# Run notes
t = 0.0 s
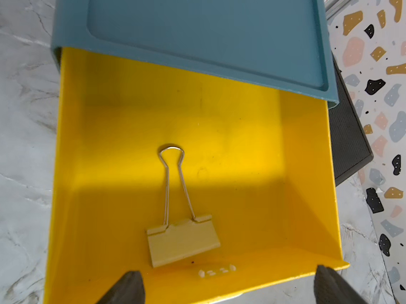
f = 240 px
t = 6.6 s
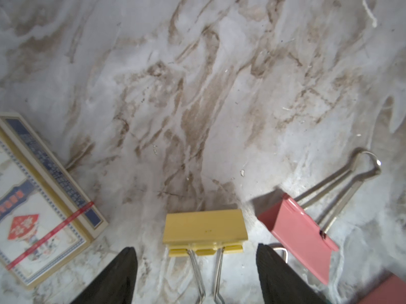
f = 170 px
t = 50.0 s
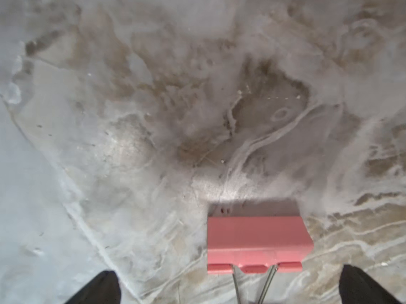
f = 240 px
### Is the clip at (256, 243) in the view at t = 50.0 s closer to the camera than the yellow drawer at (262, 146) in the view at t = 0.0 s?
yes

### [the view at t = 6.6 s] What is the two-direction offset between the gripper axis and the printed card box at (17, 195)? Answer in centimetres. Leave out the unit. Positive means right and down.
[-10.3, -2.7]

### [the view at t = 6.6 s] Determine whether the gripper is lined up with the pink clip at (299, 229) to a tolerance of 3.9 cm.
no

